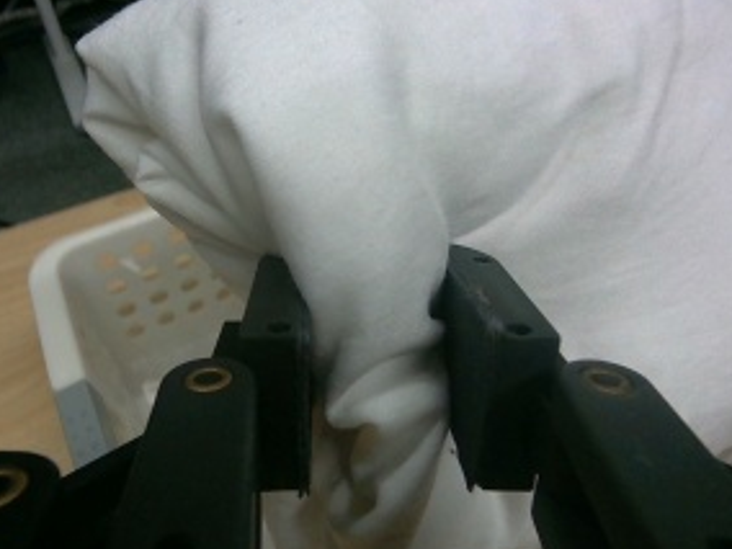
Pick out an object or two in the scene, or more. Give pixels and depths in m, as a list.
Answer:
- cloth [496,197]: 0.102 m

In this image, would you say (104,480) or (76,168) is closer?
(104,480)

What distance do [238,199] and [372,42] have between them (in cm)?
3.4

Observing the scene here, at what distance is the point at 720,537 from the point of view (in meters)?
0.051

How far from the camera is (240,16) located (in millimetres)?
88

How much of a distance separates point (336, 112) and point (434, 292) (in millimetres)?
32

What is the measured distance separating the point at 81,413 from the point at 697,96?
0.183 meters

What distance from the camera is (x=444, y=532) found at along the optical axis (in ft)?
0.294

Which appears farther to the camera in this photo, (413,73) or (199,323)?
(199,323)

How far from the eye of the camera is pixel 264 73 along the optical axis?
0.277 ft

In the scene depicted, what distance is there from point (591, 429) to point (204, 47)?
7.7 cm

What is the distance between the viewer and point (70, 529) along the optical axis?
60mm

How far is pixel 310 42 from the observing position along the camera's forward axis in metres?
0.087

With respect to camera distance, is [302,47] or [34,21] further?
[34,21]

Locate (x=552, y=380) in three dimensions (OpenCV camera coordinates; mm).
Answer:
(24, 14, 74)

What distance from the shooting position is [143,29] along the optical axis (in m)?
0.093

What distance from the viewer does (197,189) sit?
102 mm

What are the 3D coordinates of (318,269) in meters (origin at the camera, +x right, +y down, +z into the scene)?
(-0.007, -0.001, 0.084)
